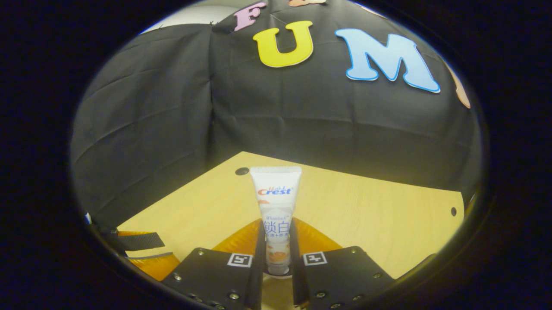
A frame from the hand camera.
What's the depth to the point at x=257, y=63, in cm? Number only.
51.2

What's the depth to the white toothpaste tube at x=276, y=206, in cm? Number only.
9.6

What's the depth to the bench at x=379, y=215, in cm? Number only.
23.2

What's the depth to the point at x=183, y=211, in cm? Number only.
29.3

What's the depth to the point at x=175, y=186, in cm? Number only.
73.0

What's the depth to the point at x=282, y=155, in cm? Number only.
64.0

